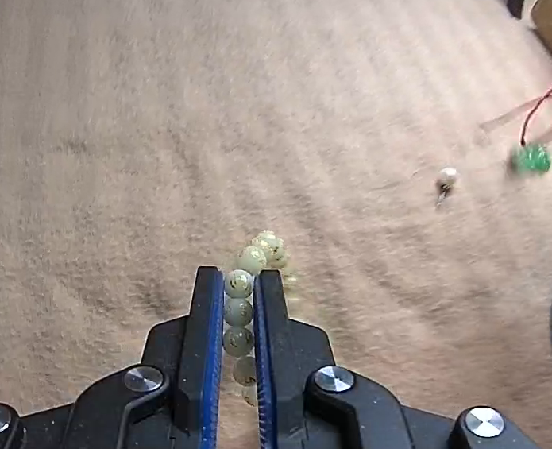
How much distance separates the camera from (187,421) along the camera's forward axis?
7.2 centimetres

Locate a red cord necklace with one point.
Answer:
(534, 160)

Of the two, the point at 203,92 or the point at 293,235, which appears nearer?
the point at 293,235

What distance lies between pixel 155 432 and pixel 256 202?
13.1 cm

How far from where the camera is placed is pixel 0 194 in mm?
174

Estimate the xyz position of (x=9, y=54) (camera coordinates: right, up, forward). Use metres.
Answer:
(-0.130, 0.081, 0.203)

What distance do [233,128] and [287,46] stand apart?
0.060 m

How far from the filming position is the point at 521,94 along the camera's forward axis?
252 mm

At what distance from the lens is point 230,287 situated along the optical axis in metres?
0.125

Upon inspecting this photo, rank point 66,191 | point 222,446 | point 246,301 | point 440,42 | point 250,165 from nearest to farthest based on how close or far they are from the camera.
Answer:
point 246,301 < point 222,446 < point 66,191 < point 250,165 < point 440,42

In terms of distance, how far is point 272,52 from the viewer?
231 mm

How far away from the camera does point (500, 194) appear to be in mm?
217

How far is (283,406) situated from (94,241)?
0.122 m

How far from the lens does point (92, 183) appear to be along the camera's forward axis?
184 millimetres

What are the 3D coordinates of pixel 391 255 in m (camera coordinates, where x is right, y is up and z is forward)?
(0.047, -0.013, 0.194)

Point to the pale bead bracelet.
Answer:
[243,286]

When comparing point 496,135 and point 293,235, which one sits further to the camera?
point 496,135

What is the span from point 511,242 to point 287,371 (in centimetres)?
16.3

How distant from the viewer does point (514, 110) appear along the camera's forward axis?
0.245 metres
